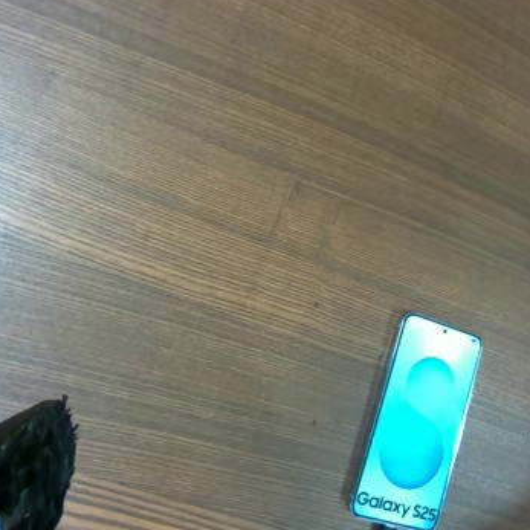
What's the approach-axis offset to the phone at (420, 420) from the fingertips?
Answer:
199 millimetres.
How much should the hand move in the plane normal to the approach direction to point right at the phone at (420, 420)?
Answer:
Right 78 millimetres, down 192 millimetres.
